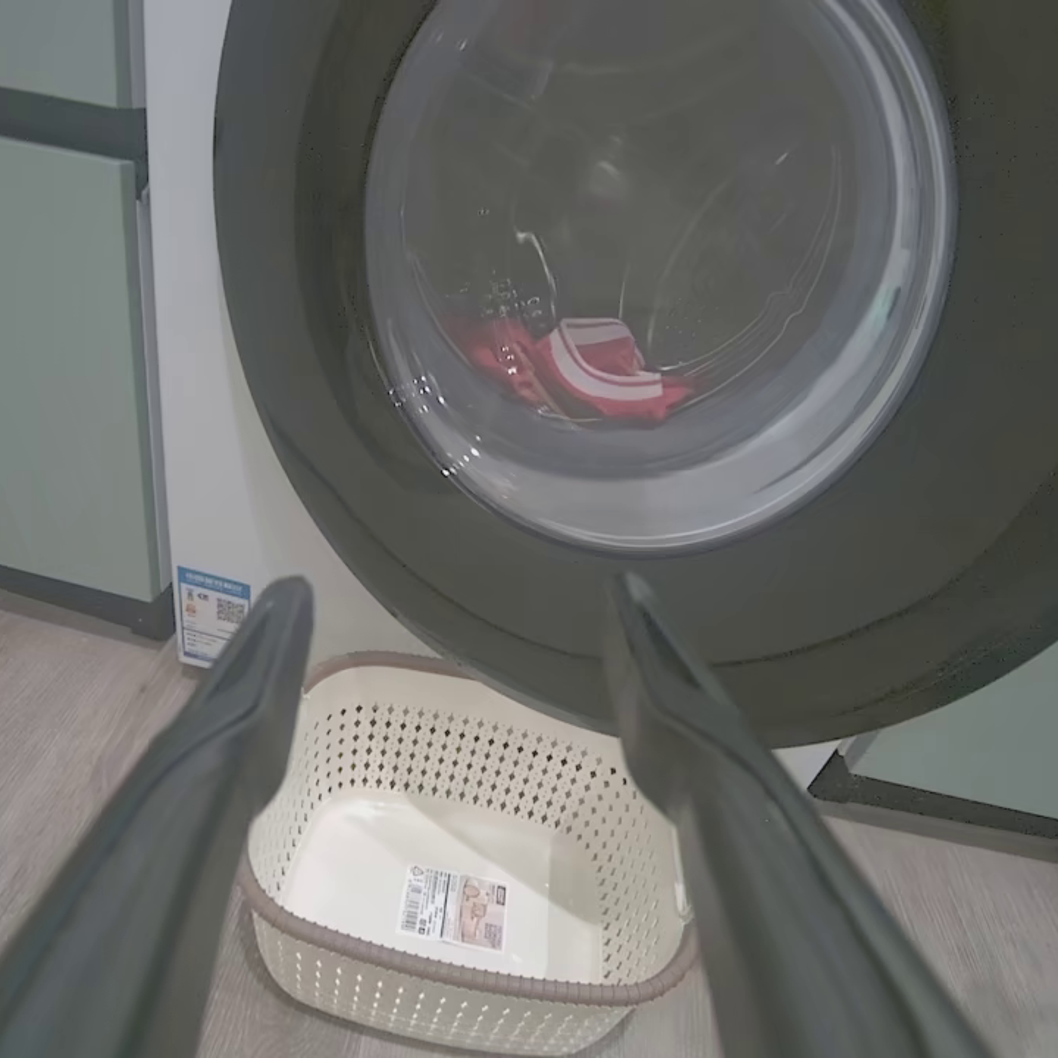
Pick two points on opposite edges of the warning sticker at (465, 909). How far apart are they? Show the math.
Actual size ≈ 8.7 cm
Edges: (403, 898), (506, 917)
Size in pixels = √((506 − 403)² + (917 − 898)²) = 105 px
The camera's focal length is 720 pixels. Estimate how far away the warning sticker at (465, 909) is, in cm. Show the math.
Depth = focal length × actual size ÷ size in pixels = 720 × 8.7 ÷ 105 = 59.7 cm
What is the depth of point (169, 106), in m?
0.448
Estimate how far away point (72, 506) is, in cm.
65.5
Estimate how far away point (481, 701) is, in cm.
61.9
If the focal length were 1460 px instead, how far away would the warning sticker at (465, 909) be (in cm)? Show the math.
Depth = focal length × actual size ÷ size in pixels = 1460 × 8.7 ÷ 105 = 121.0 cm
